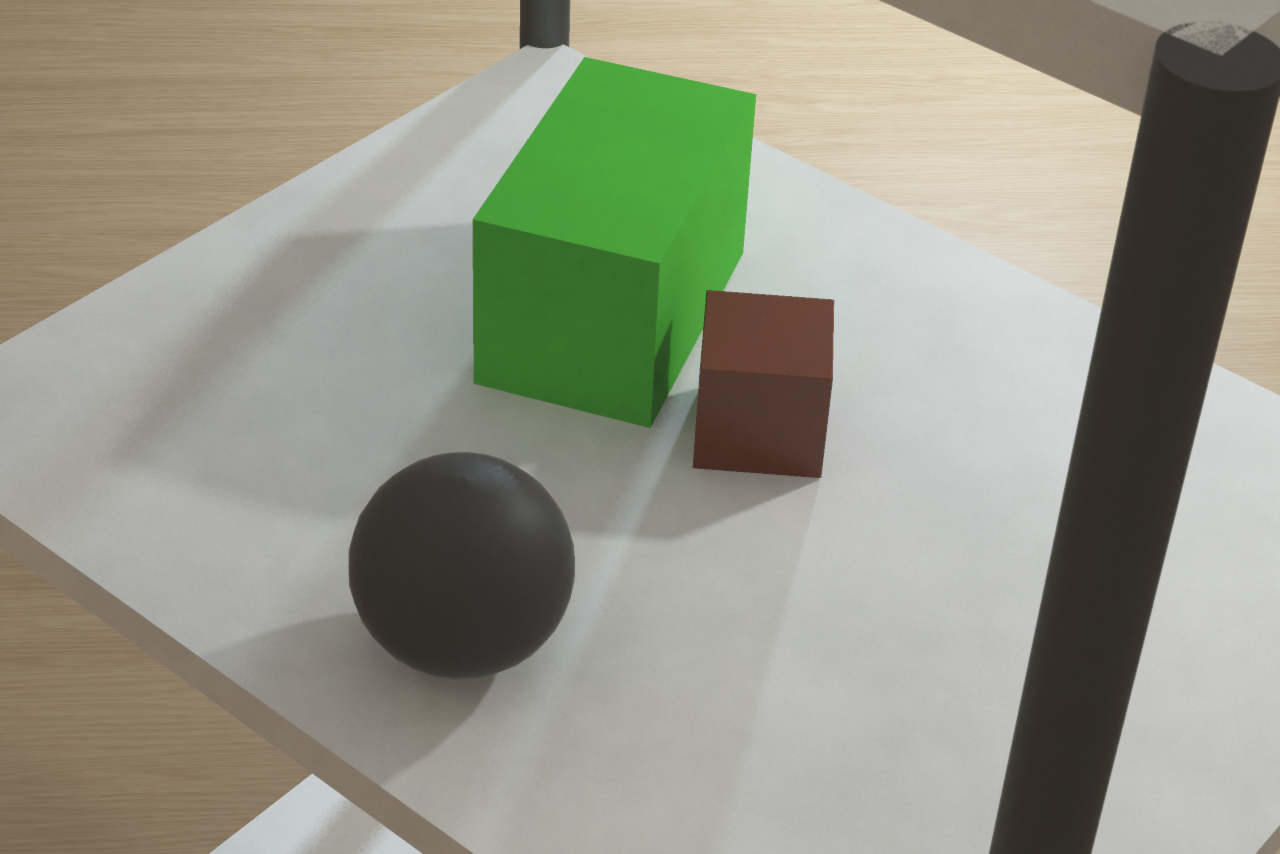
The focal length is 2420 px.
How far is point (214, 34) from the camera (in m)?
1.395
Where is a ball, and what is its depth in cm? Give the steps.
Pixel: (461, 565)
Edge pixels: (461, 452), (461, 679)
Apparent size = 679 - 452 = 227 px
Real size ≈ 5.6 cm
Distance from the camera = focal length · real size / apparent size = 2420 · 5.6 / 227 = 59.7 cm
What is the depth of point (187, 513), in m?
0.657
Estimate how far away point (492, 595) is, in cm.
57.9
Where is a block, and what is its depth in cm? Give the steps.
Pixel: (764, 384)
Edge pixels: (758, 472), (772, 295)
Apparent size = √((772 - 758)² + (472 - 295)²) = 178 px
Real size ≈ 5.0 cm
Distance from the camera = focal length · real size / apparent size = 2420 · 5.0 / 178 = 68.0 cm
